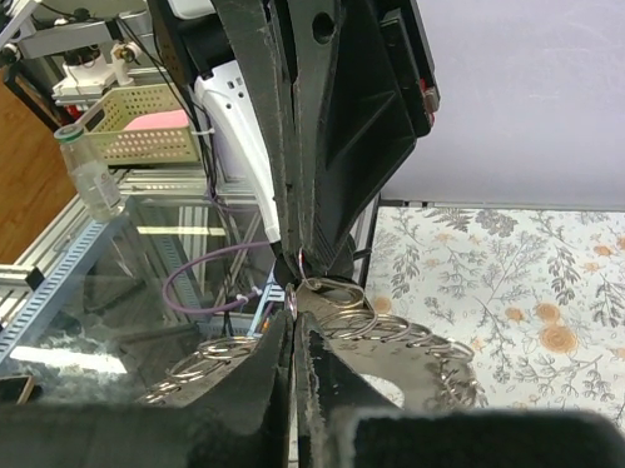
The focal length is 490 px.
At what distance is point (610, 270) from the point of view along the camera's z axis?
0.634 meters

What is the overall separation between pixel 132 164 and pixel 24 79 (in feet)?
2.633

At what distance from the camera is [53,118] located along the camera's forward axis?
158.2cm

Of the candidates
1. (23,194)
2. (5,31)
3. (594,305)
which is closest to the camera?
(5,31)

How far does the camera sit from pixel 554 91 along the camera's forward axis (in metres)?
0.701

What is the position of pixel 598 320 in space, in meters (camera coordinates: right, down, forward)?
(0.336, 0.103, 0.577)

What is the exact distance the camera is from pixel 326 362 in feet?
0.329

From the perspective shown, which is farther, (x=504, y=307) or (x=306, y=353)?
(x=504, y=307)

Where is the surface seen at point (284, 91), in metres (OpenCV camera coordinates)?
(-0.010, -0.050, 0.174)

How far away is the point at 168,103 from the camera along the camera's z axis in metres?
1.136

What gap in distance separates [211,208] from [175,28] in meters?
0.417

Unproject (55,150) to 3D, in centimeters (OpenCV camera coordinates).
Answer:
(-117.5, -38.1, 221.7)

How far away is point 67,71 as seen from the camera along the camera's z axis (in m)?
1.322

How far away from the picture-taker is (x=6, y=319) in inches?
27.90

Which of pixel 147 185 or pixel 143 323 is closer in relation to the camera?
pixel 143 323

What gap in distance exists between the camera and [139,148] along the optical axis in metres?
1.002

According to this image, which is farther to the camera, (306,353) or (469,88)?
(469,88)

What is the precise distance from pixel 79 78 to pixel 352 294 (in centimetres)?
136.4

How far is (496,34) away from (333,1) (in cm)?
59.0

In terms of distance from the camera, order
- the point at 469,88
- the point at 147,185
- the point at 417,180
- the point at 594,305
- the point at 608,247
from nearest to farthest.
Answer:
the point at 594,305, the point at 608,247, the point at 469,88, the point at 417,180, the point at 147,185

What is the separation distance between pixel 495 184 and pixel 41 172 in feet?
6.553

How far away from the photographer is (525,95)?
0.711 metres

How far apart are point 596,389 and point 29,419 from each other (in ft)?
1.954
